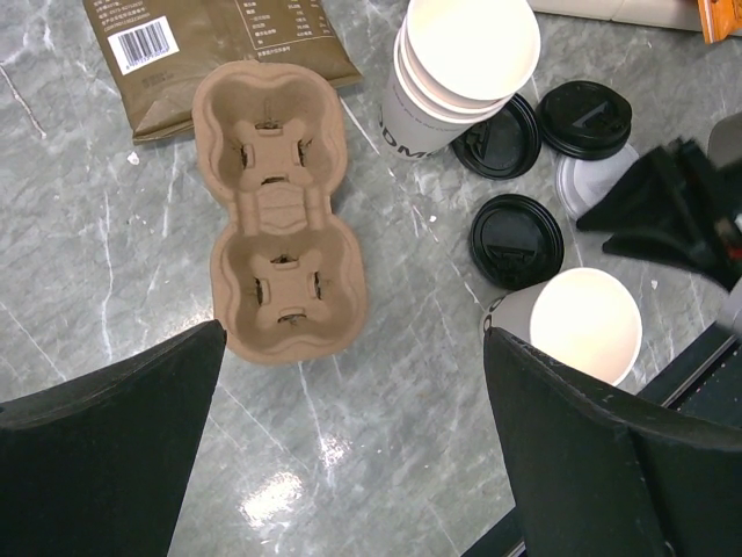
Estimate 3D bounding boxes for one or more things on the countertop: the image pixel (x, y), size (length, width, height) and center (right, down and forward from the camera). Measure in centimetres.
1. brown cardboard cup carrier: [288, 275], [21.1, 10.2, 7.0], [-7.0, -4.6, 35.2] cm

